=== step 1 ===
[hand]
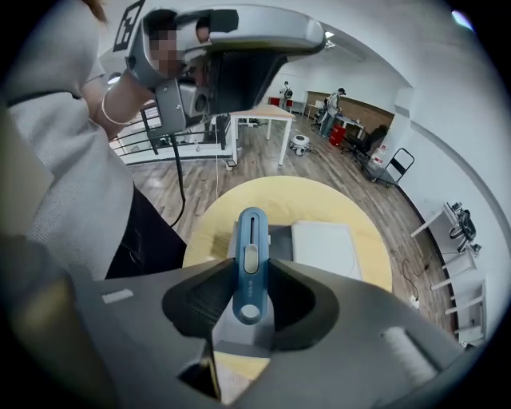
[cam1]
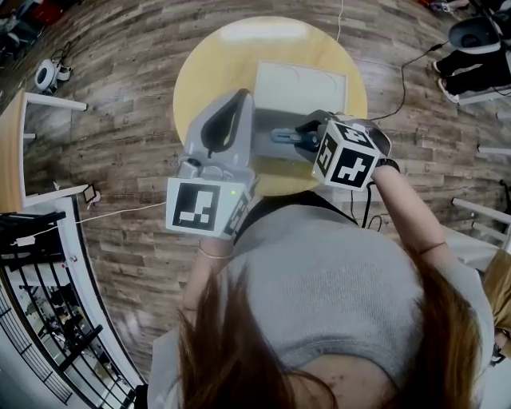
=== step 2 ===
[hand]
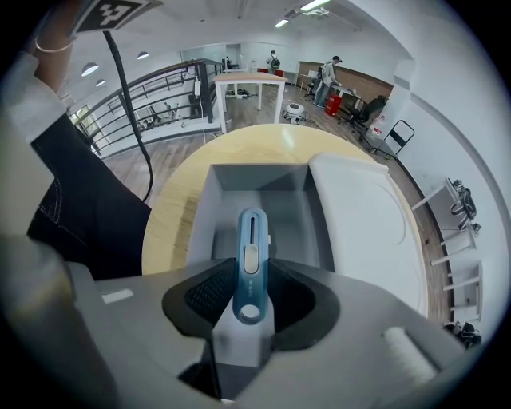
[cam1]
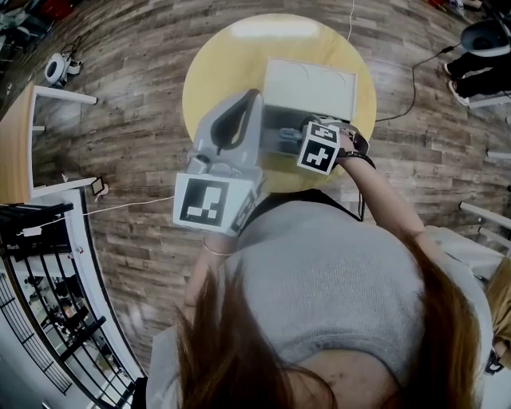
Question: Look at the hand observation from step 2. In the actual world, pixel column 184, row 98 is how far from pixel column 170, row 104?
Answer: 0.25 m.

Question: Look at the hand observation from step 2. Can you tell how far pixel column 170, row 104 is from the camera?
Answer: 1.30 m.

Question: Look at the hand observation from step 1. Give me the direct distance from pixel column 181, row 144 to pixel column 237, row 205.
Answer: 2.27 m.

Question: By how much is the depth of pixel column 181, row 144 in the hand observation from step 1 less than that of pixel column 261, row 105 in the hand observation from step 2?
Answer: 0.29 m.

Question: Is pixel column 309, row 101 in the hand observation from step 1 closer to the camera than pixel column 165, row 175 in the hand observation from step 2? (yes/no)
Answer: No.

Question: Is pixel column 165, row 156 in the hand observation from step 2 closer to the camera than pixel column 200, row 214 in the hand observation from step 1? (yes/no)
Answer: No.

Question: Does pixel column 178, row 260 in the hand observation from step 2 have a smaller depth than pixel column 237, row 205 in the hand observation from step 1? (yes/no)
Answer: Yes.

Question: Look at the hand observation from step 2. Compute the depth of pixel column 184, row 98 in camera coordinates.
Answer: 1.28 m.

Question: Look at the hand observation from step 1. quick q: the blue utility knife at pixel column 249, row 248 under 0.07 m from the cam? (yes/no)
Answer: No.

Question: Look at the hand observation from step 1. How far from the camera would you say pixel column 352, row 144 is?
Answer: 2.74 m.

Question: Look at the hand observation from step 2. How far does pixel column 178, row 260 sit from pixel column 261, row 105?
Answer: 2.97 m.

